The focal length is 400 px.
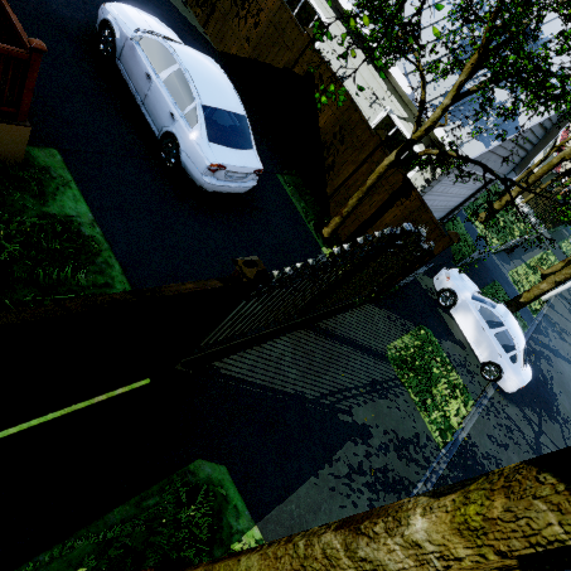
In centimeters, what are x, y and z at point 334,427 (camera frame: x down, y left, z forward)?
(266, -92, 721)

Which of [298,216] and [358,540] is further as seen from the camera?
[298,216]

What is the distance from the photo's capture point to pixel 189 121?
7.83 m

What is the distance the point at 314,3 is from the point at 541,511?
47.7 ft

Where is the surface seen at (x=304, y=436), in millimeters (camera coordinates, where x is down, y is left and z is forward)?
(2607, -331, 6651)

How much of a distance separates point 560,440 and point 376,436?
10558 millimetres

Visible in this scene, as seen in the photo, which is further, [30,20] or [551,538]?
[30,20]

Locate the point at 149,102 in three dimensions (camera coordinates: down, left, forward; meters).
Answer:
(-3.42, 2.57, 8.26)

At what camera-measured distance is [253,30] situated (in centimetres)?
1208

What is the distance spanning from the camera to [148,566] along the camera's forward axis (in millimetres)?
4263

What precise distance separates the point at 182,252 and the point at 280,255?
2.50 metres

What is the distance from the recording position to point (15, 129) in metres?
5.70

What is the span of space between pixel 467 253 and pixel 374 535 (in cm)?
1820

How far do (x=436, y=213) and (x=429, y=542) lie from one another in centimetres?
1504

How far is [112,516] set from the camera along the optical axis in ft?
14.3

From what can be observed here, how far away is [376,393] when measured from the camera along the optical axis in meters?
8.55

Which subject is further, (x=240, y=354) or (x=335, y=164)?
(x=335, y=164)

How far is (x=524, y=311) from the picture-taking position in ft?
65.7

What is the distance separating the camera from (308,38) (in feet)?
36.0

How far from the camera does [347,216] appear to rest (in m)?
10.2

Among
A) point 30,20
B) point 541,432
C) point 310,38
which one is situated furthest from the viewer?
point 541,432

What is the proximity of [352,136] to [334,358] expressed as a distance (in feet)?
18.9

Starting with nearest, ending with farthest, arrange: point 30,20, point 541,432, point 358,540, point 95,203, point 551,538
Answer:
1. point 551,538
2. point 358,540
3. point 95,203
4. point 30,20
5. point 541,432
